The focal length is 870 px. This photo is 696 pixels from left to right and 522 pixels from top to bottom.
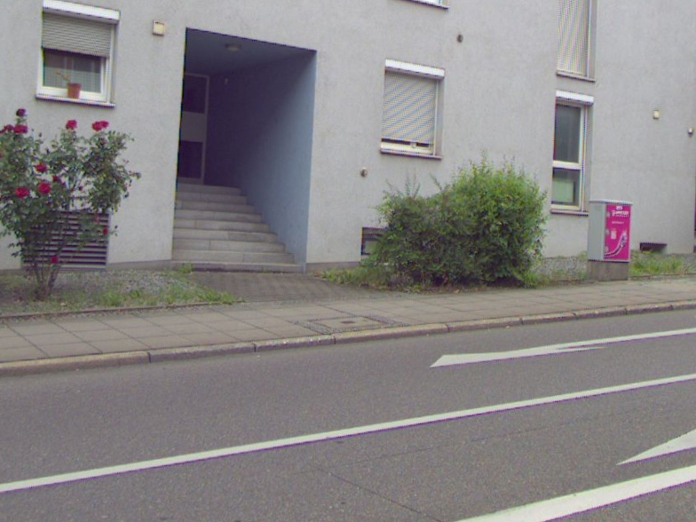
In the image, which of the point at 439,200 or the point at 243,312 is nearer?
the point at 243,312

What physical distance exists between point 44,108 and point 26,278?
2784 mm

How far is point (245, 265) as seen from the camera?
14.3 metres

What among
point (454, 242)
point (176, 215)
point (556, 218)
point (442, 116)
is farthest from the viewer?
point (556, 218)

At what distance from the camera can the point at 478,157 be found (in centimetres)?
1717

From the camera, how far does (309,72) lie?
48.5 feet

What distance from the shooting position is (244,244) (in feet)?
49.4

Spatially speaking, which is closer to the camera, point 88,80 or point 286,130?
point 88,80

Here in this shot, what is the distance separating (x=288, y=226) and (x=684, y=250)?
9640 millimetres

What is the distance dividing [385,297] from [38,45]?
6.16 m

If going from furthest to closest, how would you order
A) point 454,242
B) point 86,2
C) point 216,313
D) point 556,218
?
point 556,218 → point 454,242 → point 86,2 → point 216,313

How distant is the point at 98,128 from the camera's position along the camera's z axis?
10454 millimetres

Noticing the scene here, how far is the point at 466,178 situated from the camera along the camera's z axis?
13845 mm

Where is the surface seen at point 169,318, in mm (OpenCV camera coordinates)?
(-1986, 603, 9616)

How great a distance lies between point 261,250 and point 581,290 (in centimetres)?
516

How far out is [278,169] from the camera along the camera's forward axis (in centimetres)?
1553

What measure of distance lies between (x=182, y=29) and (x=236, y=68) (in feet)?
9.80

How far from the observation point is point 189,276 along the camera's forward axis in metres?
12.5

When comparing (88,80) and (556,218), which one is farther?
(556,218)

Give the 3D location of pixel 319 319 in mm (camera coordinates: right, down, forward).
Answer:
(-351, 627, 10044)

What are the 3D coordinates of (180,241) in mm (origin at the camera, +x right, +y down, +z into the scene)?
(-2777, -296, 14323)

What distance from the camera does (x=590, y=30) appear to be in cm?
1894

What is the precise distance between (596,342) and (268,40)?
7.82 meters
